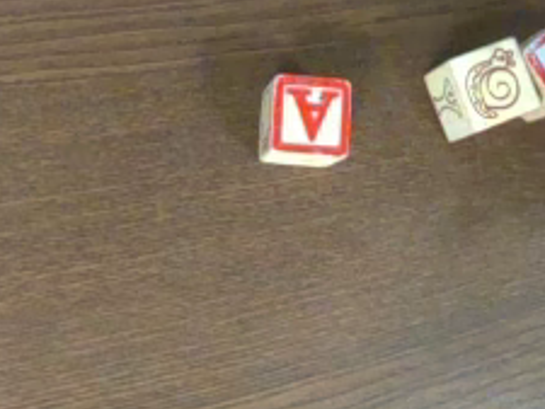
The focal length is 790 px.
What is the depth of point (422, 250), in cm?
33.0
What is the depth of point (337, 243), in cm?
32.5
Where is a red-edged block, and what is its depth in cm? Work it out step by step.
Location: (306, 112)
Opposite edges: (305, 76), (305, 165)
Size in pixels = 165 - 76 = 89 px
Physical size ≈ 3.4 cm
Distance from the camera = focal length · physical size / size in pixels = 790 · 3.4 / 89 = 30.2 cm
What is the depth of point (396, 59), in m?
0.333
